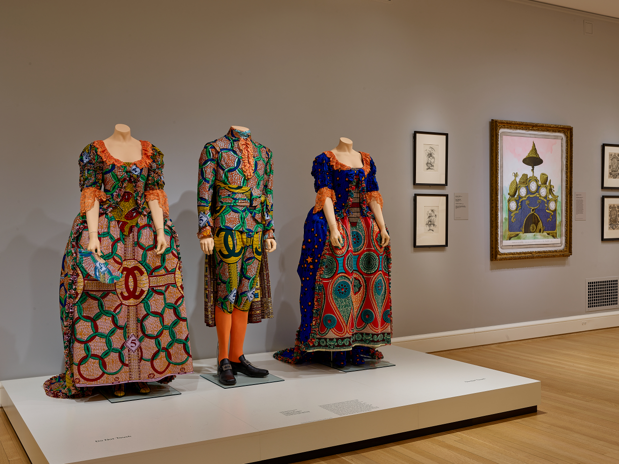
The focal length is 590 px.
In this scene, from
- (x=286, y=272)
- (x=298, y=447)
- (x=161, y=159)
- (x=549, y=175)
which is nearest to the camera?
(x=298, y=447)

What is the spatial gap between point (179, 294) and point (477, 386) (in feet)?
6.16

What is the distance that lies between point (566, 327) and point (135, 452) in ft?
16.6

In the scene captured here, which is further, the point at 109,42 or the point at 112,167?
the point at 109,42

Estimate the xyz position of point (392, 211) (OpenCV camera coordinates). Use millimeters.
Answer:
(742, -183, 5273)

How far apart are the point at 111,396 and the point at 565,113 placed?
528 cm

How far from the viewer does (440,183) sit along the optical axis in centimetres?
549

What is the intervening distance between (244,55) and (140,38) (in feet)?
2.61

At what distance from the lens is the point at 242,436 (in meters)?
2.75

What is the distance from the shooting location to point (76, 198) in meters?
4.08

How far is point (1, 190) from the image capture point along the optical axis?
3.85 meters

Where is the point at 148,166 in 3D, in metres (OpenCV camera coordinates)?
(-0.94, -0.39, 3.47)

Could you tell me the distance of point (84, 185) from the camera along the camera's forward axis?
3.34m

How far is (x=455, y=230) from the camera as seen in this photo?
5598mm

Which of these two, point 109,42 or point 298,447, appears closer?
point 298,447

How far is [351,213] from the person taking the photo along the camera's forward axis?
4.14 m

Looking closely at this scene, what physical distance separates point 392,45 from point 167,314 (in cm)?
322

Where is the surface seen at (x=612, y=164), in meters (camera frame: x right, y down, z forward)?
(3.39, -0.76, 6.62)

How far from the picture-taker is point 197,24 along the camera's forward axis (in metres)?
4.43

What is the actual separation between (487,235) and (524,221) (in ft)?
1.53

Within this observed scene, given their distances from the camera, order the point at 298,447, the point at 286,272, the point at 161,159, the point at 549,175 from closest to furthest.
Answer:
the point at 298,447, the point at 161,159, the point at 286,272, the point at 549,175

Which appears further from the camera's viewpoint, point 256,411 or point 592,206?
point 592,206

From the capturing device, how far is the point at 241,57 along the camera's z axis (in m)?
4.60
